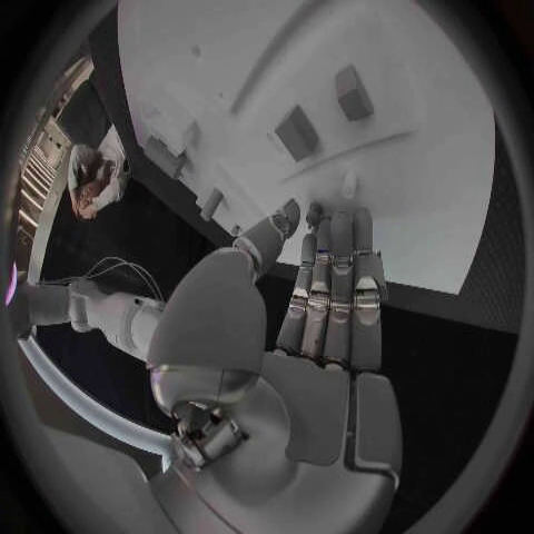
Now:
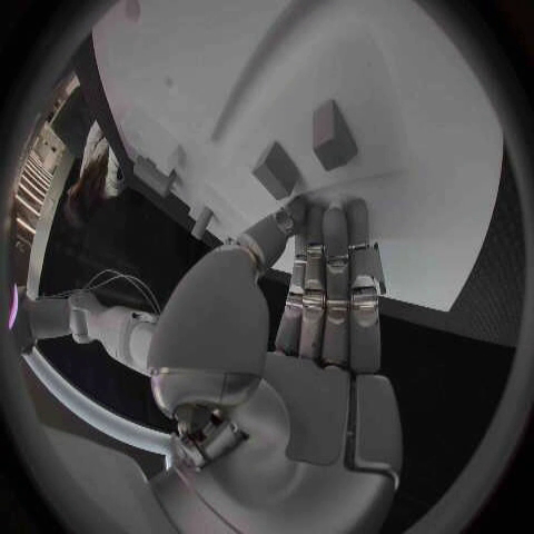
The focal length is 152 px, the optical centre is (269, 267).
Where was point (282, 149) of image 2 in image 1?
[302, 113]
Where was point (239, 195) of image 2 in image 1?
[252, 172]
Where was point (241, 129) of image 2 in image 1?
[262, 98]
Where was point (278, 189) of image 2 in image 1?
[300, 148]
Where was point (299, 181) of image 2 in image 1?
[317, 148]
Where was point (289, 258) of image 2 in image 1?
[298, 245]
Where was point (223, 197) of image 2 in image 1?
[234, 177]
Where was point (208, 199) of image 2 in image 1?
[219, 180]
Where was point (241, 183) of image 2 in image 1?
[256, 157]
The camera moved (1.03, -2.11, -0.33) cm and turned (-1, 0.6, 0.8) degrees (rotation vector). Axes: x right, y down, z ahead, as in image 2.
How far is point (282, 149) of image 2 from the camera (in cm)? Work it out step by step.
In image 1: (302, 113)
Lens distortion: too large to triangulate
Estimated depth ≈ 7.0 cm
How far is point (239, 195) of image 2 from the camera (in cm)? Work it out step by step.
In image 1: (252, 172)
Lens distortion: too large to triangulate
Estimated depth ≈ 14.4 cm
